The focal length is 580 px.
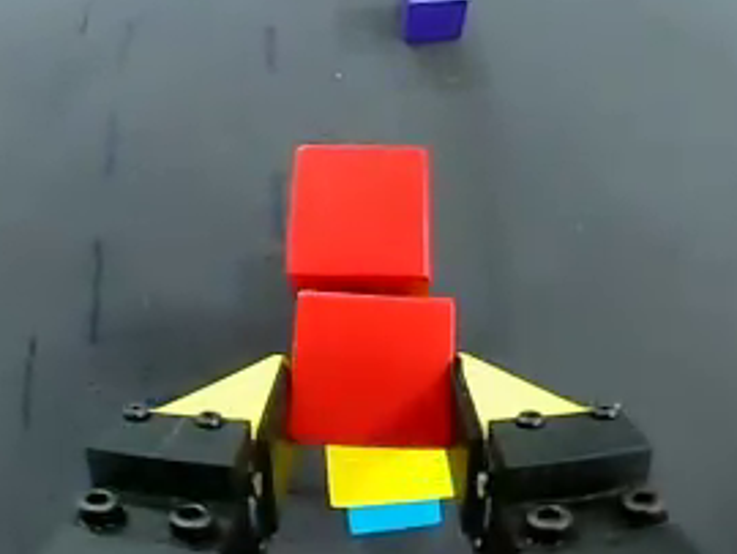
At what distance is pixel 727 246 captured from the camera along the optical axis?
24.4 cm

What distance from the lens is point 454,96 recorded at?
27.1cm

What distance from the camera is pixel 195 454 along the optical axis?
3.10 inches

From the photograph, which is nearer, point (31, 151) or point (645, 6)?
point (31, 151)

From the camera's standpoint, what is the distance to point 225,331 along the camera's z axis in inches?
9.25

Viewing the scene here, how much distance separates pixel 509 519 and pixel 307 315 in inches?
2.05

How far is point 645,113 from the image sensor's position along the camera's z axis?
268 millimetres

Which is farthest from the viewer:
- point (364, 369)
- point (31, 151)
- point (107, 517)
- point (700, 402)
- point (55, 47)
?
point (55, 47)

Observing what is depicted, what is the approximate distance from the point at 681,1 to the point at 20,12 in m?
0.430

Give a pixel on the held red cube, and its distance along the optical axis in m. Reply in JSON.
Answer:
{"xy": [375, 367], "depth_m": 0.106}

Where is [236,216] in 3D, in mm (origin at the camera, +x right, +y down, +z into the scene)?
(-59, -26, 251)

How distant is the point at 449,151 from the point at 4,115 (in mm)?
245

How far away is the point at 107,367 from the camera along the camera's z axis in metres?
0.229

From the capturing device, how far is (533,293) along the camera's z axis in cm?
23.9

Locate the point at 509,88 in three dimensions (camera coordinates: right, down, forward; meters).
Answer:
(0.072, -0.093, 0.273)

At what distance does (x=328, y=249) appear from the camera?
0.390ft

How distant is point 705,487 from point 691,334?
0.233 feet

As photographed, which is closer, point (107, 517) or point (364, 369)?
point (107, 517)
